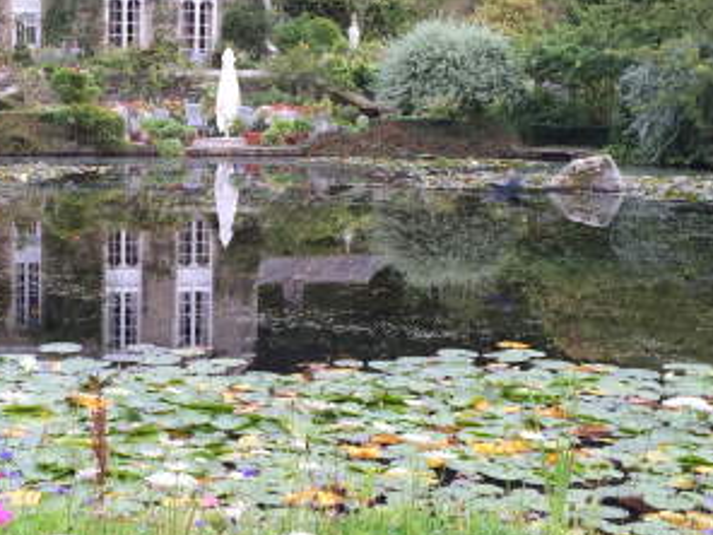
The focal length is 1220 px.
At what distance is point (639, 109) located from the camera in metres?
23.9

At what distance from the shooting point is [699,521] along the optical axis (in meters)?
4.48

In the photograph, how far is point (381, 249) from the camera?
12.2m

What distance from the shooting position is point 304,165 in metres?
23.1

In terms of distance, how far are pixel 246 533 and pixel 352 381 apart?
286cm

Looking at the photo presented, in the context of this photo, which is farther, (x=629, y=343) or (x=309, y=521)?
(x=629, y=343)

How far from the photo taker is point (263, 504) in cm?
438

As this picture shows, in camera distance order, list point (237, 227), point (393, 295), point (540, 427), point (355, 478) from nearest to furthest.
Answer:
point (355, 478), point (540, 427), point (393, 295), point (237, 227)

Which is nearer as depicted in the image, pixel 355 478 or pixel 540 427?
pixel 355 478

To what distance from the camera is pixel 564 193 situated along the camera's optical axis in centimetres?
1853

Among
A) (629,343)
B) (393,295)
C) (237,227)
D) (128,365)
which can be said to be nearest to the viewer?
(128,365)

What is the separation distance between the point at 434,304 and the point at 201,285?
1.92 m

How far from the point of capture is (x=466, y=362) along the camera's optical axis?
23.4 ft

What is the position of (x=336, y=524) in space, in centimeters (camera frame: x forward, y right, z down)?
(385, -7, 81)

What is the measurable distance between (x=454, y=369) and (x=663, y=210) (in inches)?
406

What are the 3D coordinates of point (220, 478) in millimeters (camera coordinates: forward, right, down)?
(4626, -521, 808)

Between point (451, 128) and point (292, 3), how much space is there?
17.7m

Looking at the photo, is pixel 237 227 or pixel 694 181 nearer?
pixel 237 227

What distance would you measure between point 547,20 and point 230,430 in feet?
117

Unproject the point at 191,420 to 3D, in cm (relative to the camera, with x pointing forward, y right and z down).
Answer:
(550, -75, 70)

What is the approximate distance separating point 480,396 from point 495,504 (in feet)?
5.79

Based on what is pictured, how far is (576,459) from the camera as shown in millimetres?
5228

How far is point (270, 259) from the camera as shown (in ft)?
37.1
